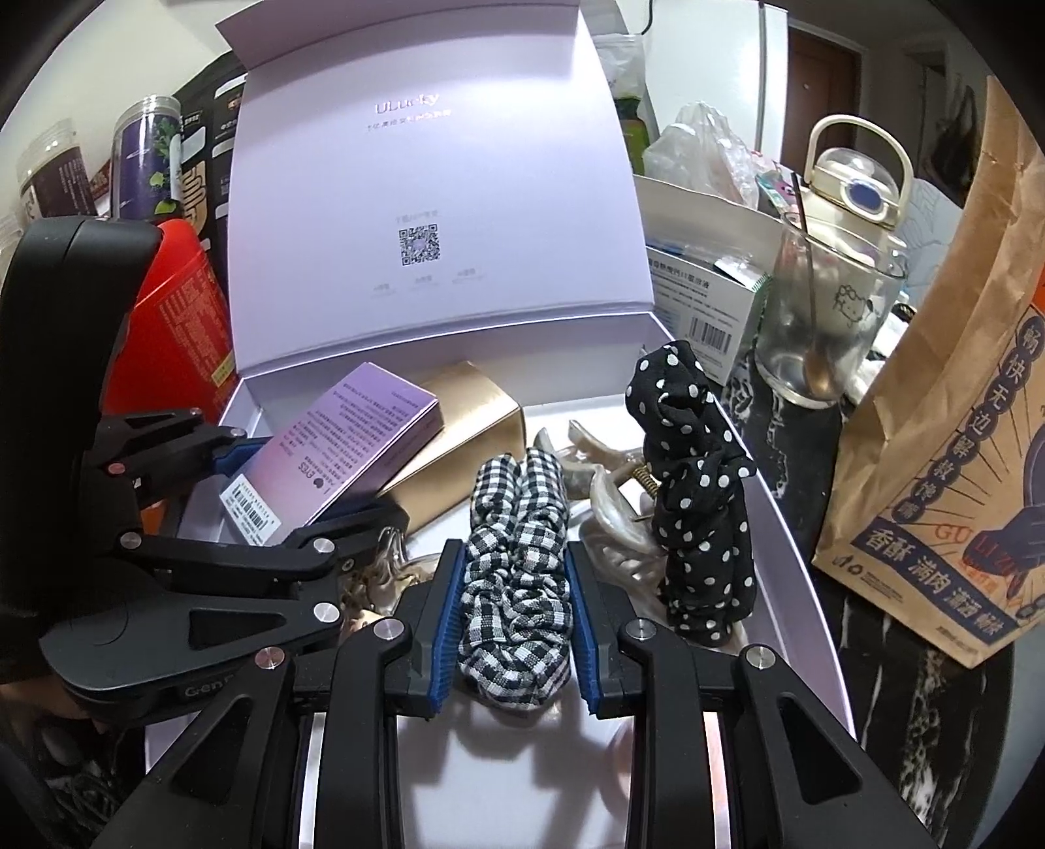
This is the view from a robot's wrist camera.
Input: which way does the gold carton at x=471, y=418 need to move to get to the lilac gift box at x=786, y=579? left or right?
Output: Right.
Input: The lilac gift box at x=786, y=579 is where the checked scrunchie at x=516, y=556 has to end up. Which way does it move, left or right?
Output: Right.
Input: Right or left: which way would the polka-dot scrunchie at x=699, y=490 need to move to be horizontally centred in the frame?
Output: Left.
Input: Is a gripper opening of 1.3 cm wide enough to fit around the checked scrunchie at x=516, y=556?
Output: Nope.
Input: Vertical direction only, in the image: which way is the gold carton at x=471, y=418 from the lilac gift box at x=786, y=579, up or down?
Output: Up.
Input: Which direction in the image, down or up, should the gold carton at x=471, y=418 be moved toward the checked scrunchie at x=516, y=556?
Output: Down.
